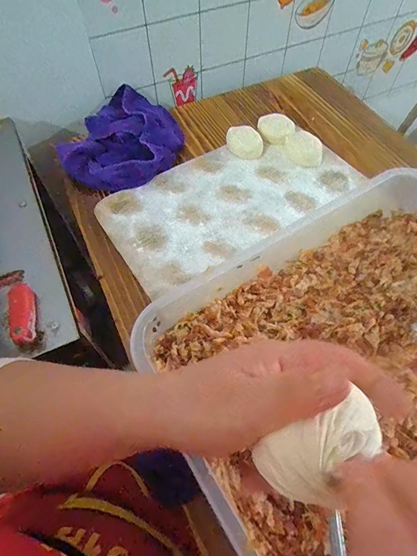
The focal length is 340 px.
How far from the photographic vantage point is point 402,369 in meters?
0.329

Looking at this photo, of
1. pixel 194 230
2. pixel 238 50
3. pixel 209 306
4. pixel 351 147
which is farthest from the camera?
pixel 238 50

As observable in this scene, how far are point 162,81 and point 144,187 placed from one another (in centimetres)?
27.0

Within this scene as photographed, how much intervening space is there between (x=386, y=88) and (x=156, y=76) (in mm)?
713

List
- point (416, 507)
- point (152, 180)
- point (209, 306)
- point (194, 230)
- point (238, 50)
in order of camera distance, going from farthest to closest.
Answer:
1. point (238, 50)
2. point (152, 180)
3. point (194, 230)
4. point (209, 306)
5. point (416, 507)

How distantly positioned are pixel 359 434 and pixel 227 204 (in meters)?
0.434

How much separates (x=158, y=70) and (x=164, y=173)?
24.4cm

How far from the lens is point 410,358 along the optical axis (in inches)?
13.10

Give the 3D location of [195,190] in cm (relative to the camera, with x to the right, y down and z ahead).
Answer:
(-2.1, -14.3, 55.6)

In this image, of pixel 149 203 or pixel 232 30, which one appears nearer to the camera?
pixel 149 203

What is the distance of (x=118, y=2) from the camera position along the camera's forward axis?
1.758ft

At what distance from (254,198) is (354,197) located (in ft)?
0.634

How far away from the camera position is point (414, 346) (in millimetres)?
335

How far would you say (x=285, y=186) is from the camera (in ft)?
1.818

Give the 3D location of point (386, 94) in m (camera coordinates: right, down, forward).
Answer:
(0.528, -0.543, 1.008)

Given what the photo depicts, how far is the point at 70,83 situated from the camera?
77.7cm

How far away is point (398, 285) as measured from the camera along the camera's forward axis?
1.185 feet

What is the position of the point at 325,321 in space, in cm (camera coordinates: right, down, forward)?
(12.3, 4.5, 35.8)

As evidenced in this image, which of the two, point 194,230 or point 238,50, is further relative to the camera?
point 238,50

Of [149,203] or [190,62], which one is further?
[190,62]

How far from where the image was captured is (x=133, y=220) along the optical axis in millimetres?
516

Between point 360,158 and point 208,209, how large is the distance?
303mm

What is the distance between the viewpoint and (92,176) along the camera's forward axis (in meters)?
0.547
